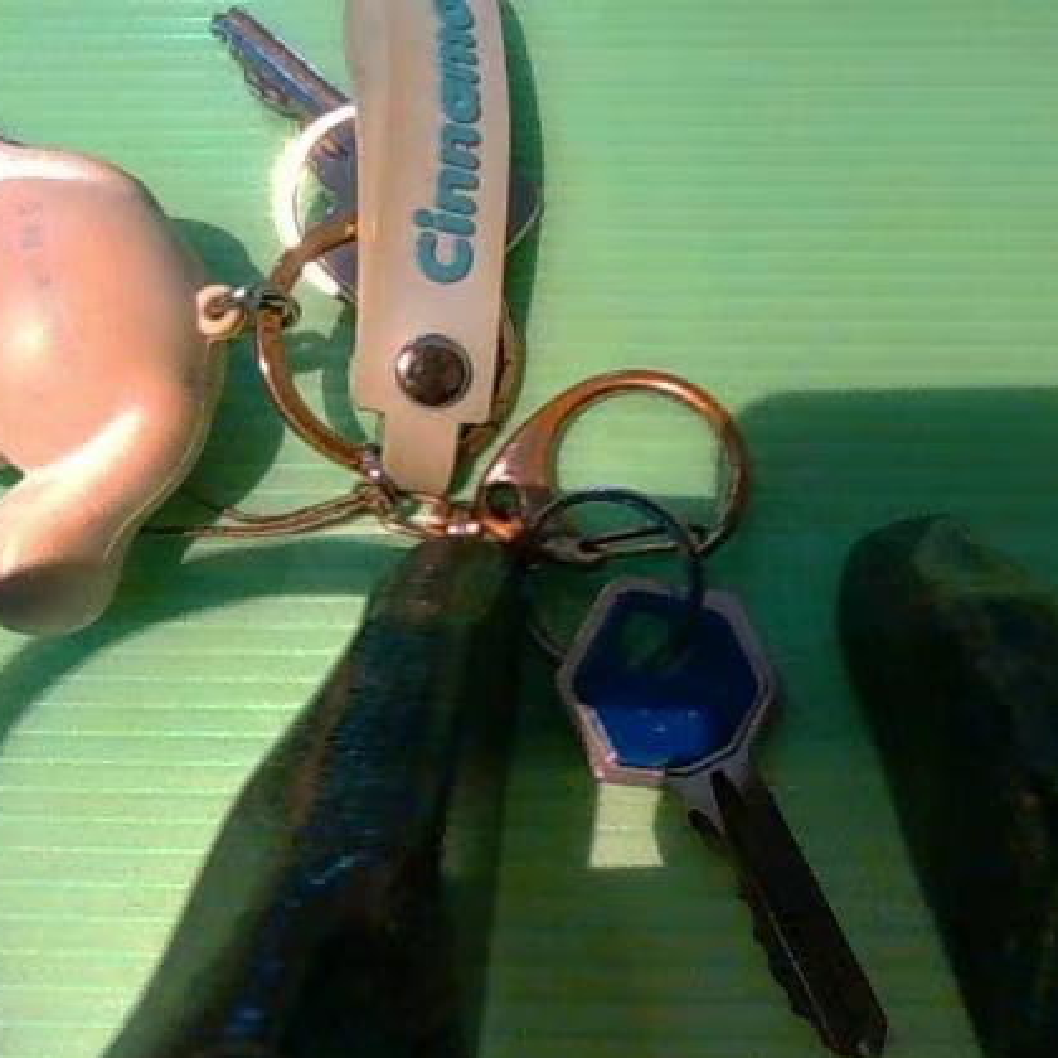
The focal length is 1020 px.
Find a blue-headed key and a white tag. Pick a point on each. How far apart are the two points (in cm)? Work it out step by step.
Blue-headed key: pixel (666, 686), depth ≈ 9.9 cm
White tag: pixel (424, 51), depth ≈ 10.2 cm
Offset in the image plane ≈ 6.8 cm
Depth offset = 10.2 − 9.9 = 0.3 cm
Distance = √(offset in the image plane² + depth offset²) = √(6.8² + 0.3²) = 6.8 cm
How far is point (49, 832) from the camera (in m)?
0.10
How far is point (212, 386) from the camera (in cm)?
10.0
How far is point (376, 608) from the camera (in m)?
0.09
